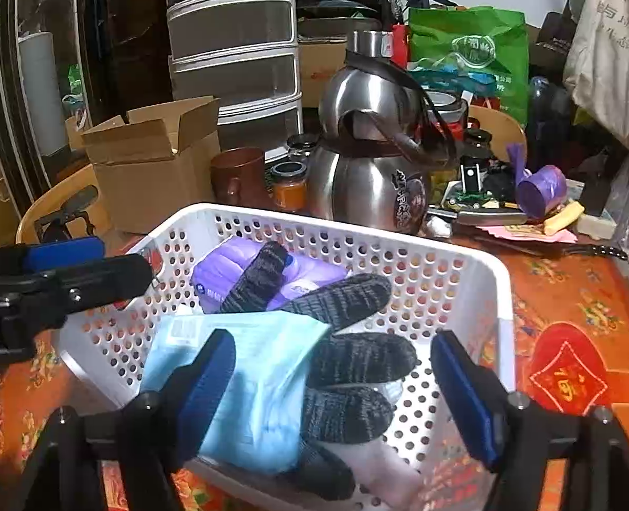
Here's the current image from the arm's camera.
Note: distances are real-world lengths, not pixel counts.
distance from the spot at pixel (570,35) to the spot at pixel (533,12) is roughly 7 in
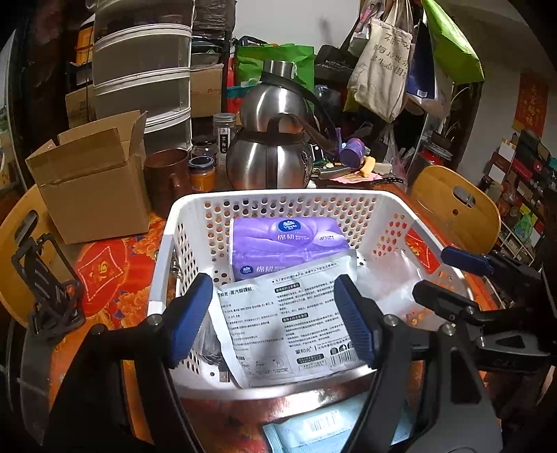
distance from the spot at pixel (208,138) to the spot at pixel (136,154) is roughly 7 in
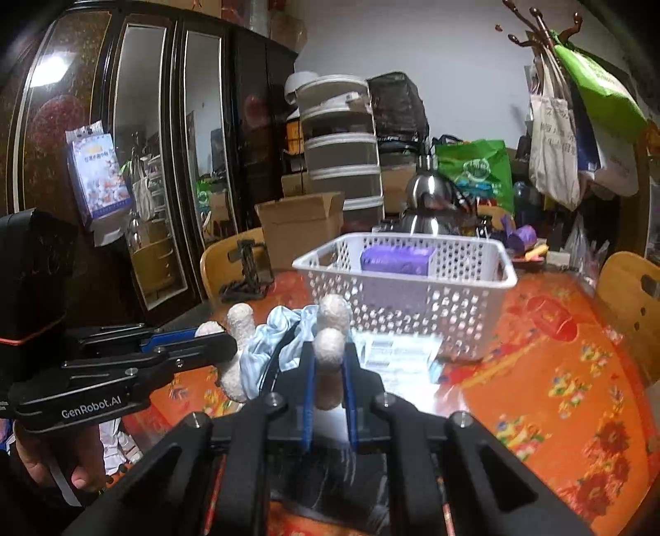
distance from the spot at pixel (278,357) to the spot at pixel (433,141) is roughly 58 in
